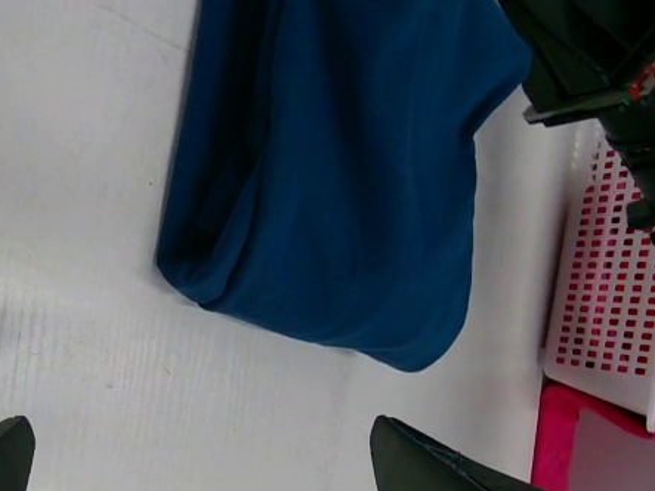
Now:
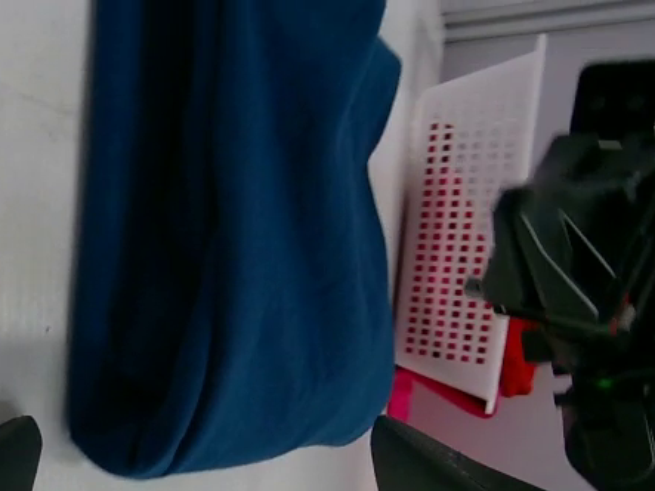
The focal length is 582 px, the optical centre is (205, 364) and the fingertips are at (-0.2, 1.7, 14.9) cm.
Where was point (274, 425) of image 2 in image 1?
[316, 298]
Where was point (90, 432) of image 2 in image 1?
[169, 263]
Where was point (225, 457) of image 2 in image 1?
[270, 311]
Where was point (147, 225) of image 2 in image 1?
[229, 133]
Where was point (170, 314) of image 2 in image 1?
[235, 190]
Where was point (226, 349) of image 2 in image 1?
[265, 212]
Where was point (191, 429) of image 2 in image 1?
[236, 268]
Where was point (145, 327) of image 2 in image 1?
[217, 198]
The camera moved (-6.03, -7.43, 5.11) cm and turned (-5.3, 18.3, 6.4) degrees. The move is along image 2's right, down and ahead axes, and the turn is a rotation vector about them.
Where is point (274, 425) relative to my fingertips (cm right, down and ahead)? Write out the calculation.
In image 1: (316, 298)
Lens distortion: small
With the camera's turn undone = (316, 298) rotated by (5.3, -18.3, -6.4) degrees = (118, 241)
Parallax in y = 241 − 425 = -184 px
Pixels from centre = 241 − 364 = -123 px
Depth = (focal length × move down − pixels from centre × move ahead) ÷ parallax = (582 × (-7.43) − (-123) × 5.11) ÷ (-184) = (-4324.26 − (-628.53)) ÷ (-184) = -3695.73 ÷ (-184) = 20.1 cm
Right of the camera = (x − centre x) × depth ÷ focal length = (274 − 205) × 20.1 ÷ 582 = 2.4 cm
Down from the camera = (y − centre y) × depth ÷ focal length = (425 − 364) × 20.1 ÷ 582 = 2.1 cm
Offset = (right, down, depth) − fingertips = (2.4, 2.1, 20.1) − (-0.2, 1.7, 14.9) = (2.6, 0.4, 5.2) cm
Between the fingers? no
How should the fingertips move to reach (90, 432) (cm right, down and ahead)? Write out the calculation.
In image 1: (169, 263)
Lens distortion: small
With the camera's turn undone = (169, 263) rotated by (5.3, -18.3, -6.4) degrees = (-47, 212)
Parallax in y = 212 − 432 = -220 px
Pixels from centre = 212 − 364 = -152 px
Depth = (focal length × move down − pixels from centre × move ahead) ÷ parallax = (582 × (-7.43) − (-152) × 5.11) ÷ (-220) = (-4324.26 − (-776.72)) ÷ (-220) = -3547.54 ÷ (-220) = 16.1 cm
Right of the camera = (x − centre x) × depth ÷ focal length = (90 − 205) × 16.1 ÷ 582 = -3.2 cm
Down from the camera = (y − centre y) × depth ÷ focal length = (432 − 364) × 16.1 ÷ 582 = 1.9 cm
Offset = (right, down, depth) − fingertips = (-3.2, 1.9, 16.1) − (-0.2, 1.7, 14.9) = (-3.0, 0.2, 1.2) cm
Between the fingers? maybe
